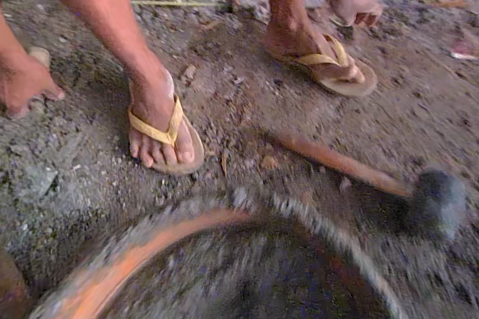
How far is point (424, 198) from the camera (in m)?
0.438
